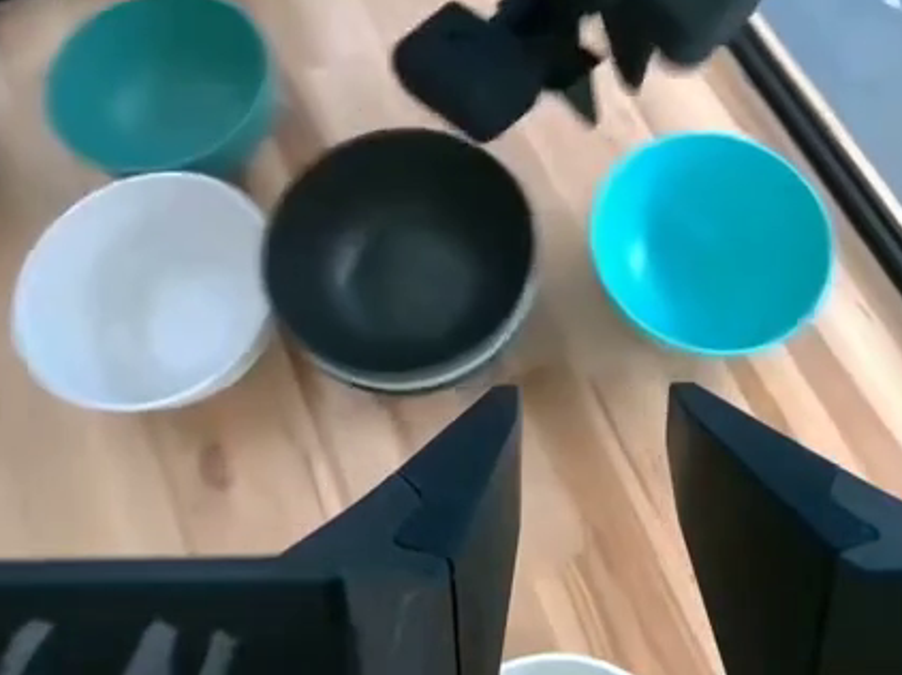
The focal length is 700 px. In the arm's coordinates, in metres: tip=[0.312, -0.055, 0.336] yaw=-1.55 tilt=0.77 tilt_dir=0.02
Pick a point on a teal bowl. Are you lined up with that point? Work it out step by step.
Teal bowl: at (710, 229)
Spot straight below the gripper: (555, 551)
Error right in the picture ≈ 0.110 m
Error up in the picture ≈ 0.211 m
Picture right, in the arm's axes = (cos(yaw), sin(yaw)) = (cos(-1.55), sin(-1.55)) = (0.021, -1.000)
Picture up, in the arm's axes = (-sin(yaw), cos(yaw)) = (1.000, 0.021)
Move = error right · picture right + error up · picture up = 0.110 · (0.021, -1.000) + 0.211 · (1.000, 0.021) = (0.213, -0.106) m
Target = tip + move = (0.312, -0.055) + (0.213, -0.106) = (0.525, -0.161) m
Distance to move = √(0.213² + (-0.106)²) = 0.238 m
Lined up (within 0.02 m)? 0.238 ≥ 0.02, so no
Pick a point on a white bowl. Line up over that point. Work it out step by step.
White bowl: at (142, 317)
Spot straight below the gripper: (555, 551)
Error right in the picture ≈ -0.275 m
Error up in the picture ≈ 0.145 m
Picture right, in the arm's axes = (cos(yaw), sin(yaw)) = (cos(-1.55), sin(-1.55)) = (0.021, -1.000)
Picture up, in the arm's axes = (-sin(yaw), cos(yaw)) = (1.000, 0.021)
Move = error right · picture right + error up · picture up = -0.275 · (0.021, -1.000) + 0.145 · (1.000, 0.021) = (0.139, 0.278) m
Target = tip + move = (0.312, -0.055) + (0.139, 0.278) = (0.451, 0.223) m
Distance to move = √(0.139² + 0.278²) = 0.311 m
Lined up before moving (within 0.02 m)? 0.311 ≥ 0.02, so no
